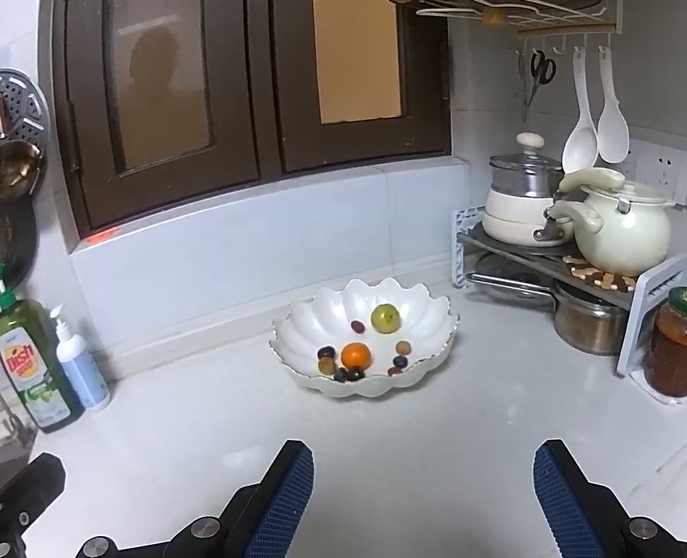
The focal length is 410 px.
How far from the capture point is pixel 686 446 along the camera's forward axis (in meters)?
0.344

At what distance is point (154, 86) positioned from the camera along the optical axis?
62.3 cm

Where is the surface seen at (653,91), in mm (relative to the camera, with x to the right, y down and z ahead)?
(476, -334, 473)

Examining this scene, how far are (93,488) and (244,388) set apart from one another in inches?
11.34

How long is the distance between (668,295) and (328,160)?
627 mm

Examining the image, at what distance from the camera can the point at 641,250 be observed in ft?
1.521

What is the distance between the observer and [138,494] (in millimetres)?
430

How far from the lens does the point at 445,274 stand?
33.32 inches

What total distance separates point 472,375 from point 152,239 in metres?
0.563

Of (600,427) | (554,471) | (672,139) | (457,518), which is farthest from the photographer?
(672,139)

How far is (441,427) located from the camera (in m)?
0.473

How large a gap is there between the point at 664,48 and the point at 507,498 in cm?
70.6

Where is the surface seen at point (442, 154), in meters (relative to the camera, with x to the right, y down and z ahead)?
(0.202, -0.273, 0.833)

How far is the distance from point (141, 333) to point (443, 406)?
54.7cm

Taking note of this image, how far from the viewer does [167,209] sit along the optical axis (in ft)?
2.279

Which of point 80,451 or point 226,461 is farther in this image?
point 80,451

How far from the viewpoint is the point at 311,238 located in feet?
2.428

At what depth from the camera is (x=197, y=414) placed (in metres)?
0.563

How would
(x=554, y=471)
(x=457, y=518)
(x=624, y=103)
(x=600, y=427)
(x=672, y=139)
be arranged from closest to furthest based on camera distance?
(x=554, y=471) < (x=457, y=518) < (x=600, y=427) < (x=672, y=139) < (x=624, y=103)

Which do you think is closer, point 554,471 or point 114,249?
point 554,471

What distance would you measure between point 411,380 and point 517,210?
0.336 meters

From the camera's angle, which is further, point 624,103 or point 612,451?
point 624,103

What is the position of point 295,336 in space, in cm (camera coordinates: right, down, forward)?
(-7.9, 9.1, 65.2)
